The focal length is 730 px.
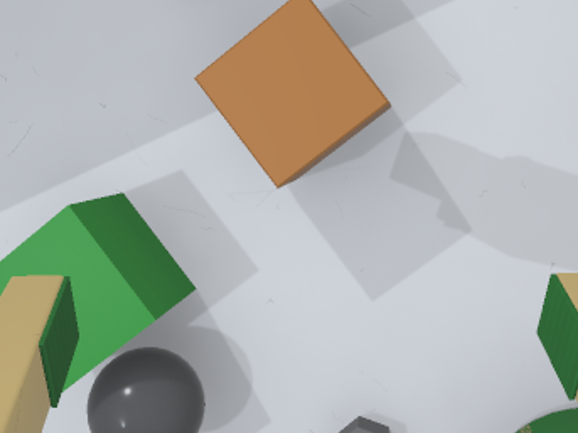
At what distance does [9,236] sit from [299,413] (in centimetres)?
12.7

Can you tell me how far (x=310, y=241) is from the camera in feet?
0.84

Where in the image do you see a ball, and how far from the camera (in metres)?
(145, 406), 0.234 metres

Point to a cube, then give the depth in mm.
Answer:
[292,90], 211 mm

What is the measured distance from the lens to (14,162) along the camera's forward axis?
27.2cm

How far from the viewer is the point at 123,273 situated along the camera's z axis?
225mm

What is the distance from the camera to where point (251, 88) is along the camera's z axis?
21.3 centimetres

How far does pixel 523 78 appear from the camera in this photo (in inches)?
9.45

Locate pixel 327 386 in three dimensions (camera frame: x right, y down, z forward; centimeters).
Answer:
(1.4, 6.1, 26.3)

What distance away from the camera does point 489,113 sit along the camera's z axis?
0.24 m

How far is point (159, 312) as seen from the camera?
0.23 meters

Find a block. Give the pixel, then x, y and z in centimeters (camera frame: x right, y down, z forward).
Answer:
[101, 273], at (-5.7, 1.7, 22.4)

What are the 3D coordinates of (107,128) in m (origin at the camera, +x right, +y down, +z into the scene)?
(-0.066, -0.032, 0.264)

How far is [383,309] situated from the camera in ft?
0.84
